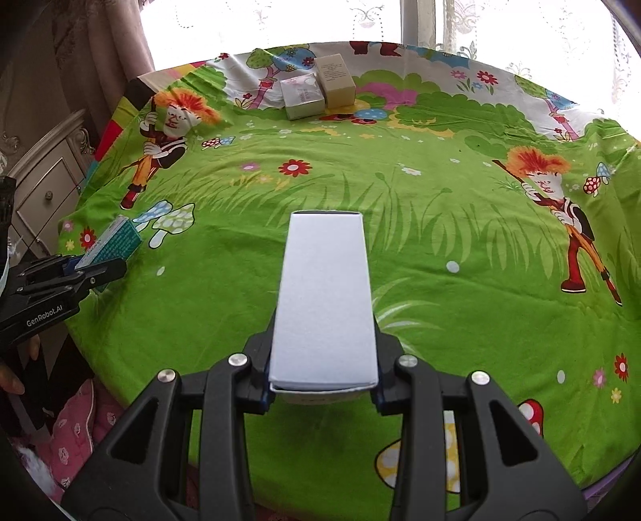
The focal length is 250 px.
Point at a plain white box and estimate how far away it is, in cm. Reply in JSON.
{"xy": [323, 346], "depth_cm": 7.8}
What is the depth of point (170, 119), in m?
0.316
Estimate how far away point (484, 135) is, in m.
0.295
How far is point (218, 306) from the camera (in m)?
0.155
